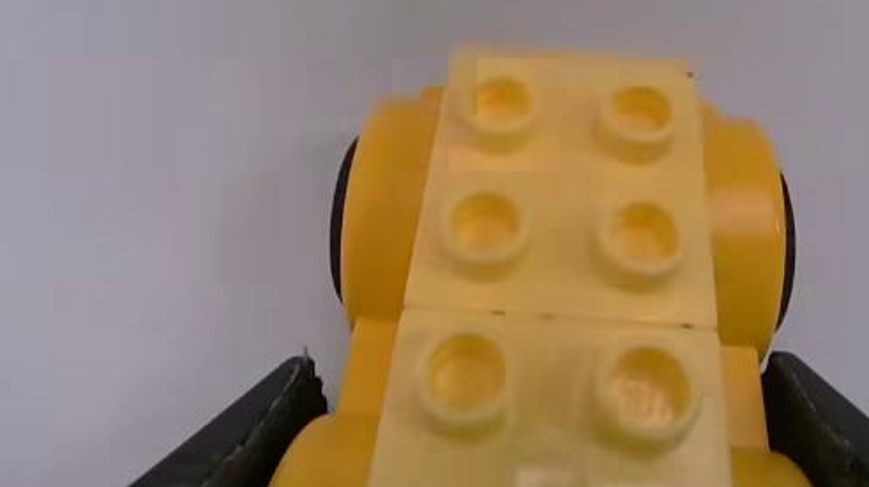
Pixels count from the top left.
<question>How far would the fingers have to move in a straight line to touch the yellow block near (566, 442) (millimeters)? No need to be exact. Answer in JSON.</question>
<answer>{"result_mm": 40}</answer>
